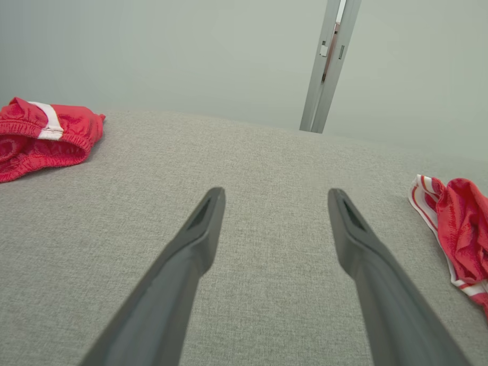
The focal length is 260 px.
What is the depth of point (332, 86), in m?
0.752
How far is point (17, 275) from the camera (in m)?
0.191
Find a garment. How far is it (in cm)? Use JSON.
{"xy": [38, 136], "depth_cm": 27.5}
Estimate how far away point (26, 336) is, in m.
0.163
